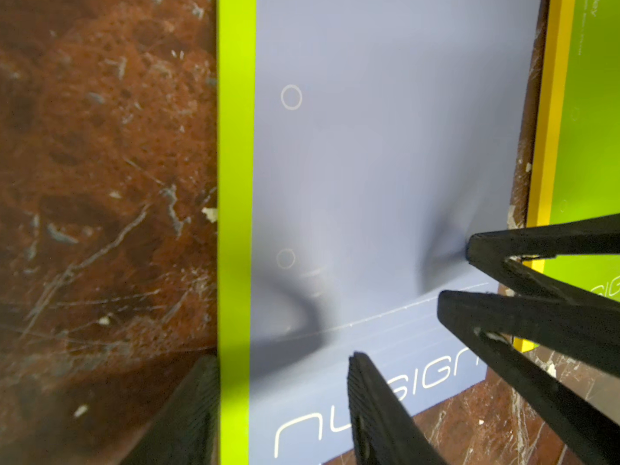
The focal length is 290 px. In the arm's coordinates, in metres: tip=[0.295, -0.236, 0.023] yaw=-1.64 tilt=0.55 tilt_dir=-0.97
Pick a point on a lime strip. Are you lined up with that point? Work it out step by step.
Lime strip: pixel (235, 170)
Going straight down, the gripper lands at: (274, 355)
Error right in the image ≈ -0.012 m
Error up in the image ≈ 0.060 m
Image right, in the arm's axes = (cos(yaw), sin(yaw)) = (cos(-1.64), sin(-1.64)) = (-0.069, -0.998)
Image up, in the arm's axes = (-sin(yaw), cos(yaw)) = (0.998, -0.069)
Move = error right · image right + error up · image up = -0.012 · (-0.069, -0.998) + 0.060 · (0.998, -0.069) = (0.061, 0.008) m
Target = tip + move = (0.295, -0.236) + (0.061, 0.008) = (0.356, -0.228) m
Distance to move = √(0.061² + 0.008²) = 0.062 m
Lined up (within 0.02 m)? 0.062 ≥ 0.02, so no
